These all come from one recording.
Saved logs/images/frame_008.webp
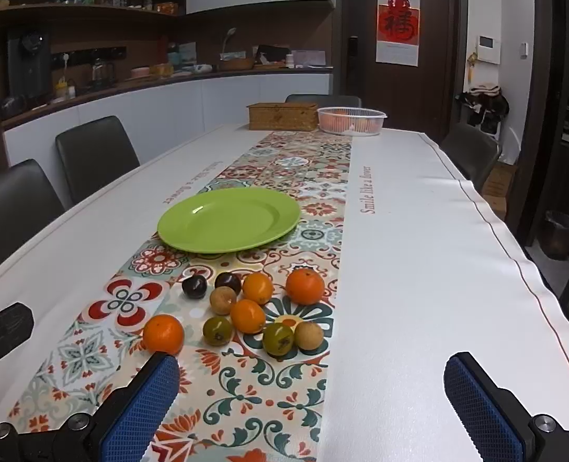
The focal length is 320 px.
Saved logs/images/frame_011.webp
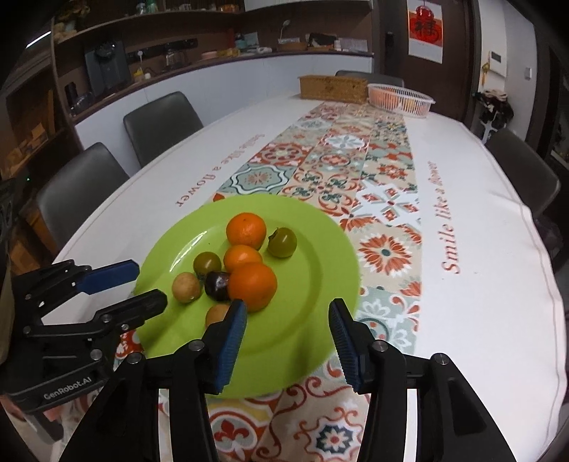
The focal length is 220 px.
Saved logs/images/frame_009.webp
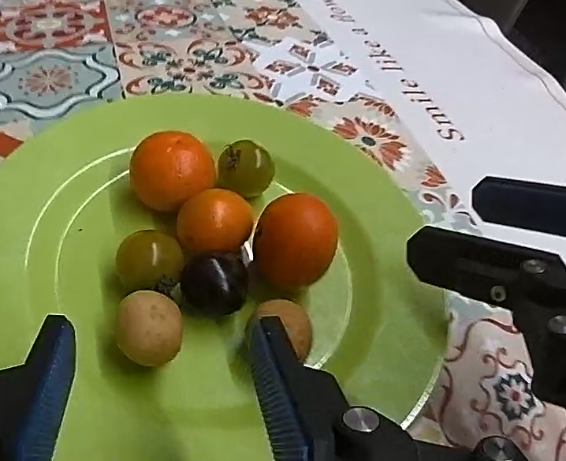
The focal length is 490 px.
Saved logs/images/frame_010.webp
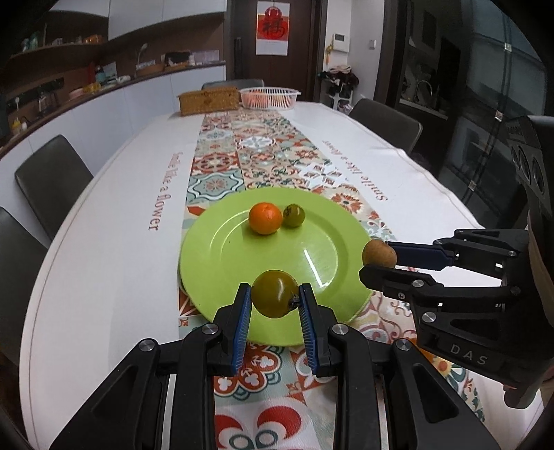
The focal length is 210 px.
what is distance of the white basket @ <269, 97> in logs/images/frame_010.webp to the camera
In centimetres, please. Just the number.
71.7

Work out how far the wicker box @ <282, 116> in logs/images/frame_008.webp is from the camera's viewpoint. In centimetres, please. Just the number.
116.7

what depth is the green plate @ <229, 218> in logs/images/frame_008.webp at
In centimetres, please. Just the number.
50.8

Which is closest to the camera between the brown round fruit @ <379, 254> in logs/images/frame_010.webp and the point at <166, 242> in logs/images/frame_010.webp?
brown round fruit @ <379, 254> in logs/images/frame_010.webp

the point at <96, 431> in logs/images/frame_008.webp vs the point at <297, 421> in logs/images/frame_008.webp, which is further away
point at <297, 421> in logs/images/frame_008.webp

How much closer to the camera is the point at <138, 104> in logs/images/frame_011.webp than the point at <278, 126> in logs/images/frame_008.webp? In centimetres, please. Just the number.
50.2

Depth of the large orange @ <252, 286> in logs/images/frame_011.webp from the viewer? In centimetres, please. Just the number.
15.8

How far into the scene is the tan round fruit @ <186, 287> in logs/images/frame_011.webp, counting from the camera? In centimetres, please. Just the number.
17.7

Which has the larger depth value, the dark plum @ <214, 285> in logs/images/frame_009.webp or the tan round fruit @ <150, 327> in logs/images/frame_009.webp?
dark plum

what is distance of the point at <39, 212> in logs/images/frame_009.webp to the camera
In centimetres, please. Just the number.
19.9

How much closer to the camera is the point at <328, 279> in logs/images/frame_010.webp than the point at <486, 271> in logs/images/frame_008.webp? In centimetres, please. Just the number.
15.0

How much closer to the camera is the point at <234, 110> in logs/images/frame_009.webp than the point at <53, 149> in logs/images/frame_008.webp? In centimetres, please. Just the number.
71.0

